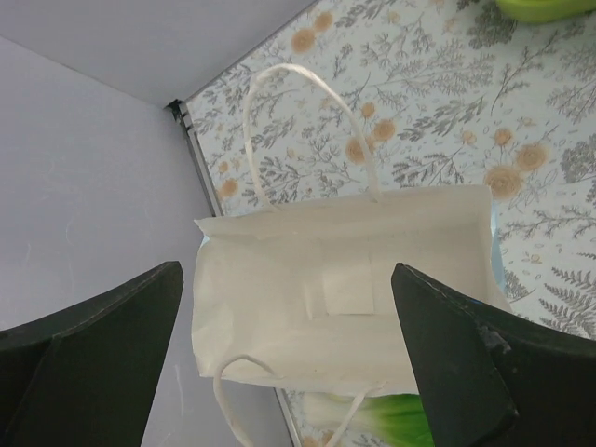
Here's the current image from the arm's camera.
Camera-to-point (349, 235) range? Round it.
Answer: around 49cm
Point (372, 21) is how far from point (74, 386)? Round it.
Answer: around 57cm
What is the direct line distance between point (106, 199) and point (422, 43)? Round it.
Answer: around 47cm
